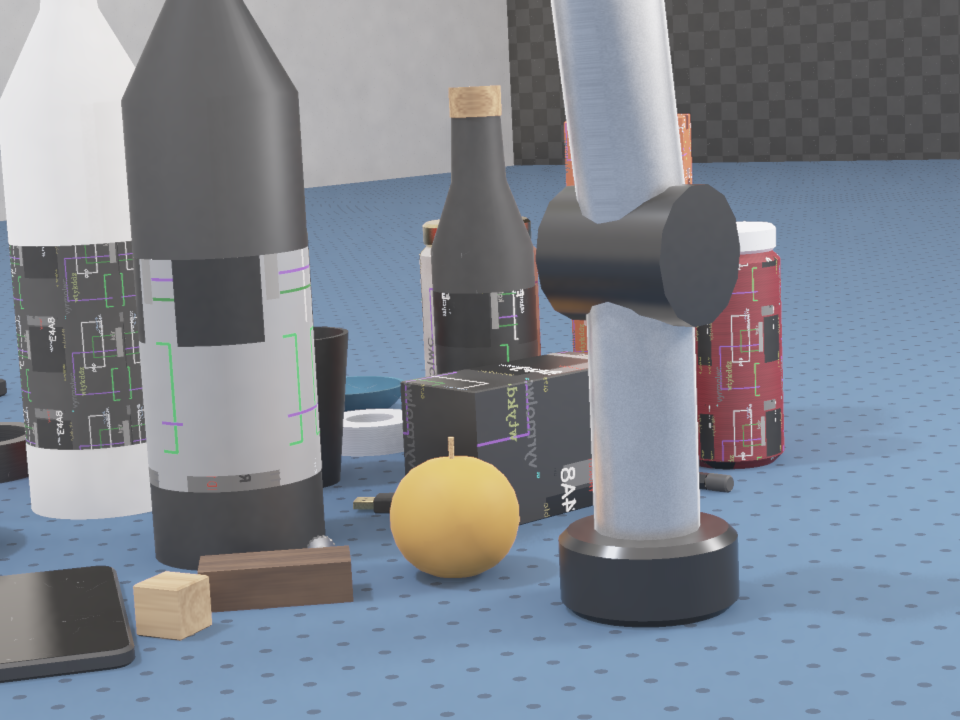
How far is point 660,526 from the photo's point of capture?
2.549 ft

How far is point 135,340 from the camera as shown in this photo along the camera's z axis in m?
1.02

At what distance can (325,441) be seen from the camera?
3.502 ft

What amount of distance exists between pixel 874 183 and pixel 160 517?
290.4cm

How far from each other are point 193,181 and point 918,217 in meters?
2.07

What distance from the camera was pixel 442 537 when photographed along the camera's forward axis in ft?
2.74

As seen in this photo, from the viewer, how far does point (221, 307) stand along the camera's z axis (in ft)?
2.87

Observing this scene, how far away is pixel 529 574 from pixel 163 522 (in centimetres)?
18.9

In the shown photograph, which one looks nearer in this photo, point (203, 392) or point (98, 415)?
point (203, 392)

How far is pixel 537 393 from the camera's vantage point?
95.9cm

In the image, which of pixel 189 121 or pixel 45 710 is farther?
pixel 189 121

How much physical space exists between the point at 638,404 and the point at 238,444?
0.22 meters

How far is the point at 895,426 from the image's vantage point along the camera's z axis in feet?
3.85

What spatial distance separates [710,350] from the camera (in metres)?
1.06

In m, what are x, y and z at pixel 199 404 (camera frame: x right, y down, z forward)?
(-0.137, 0.022, 0.884)

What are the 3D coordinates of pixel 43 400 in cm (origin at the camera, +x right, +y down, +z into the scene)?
(-24.6, 2.3, 101.8)

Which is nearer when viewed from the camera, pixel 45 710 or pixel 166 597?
pixel 45 710
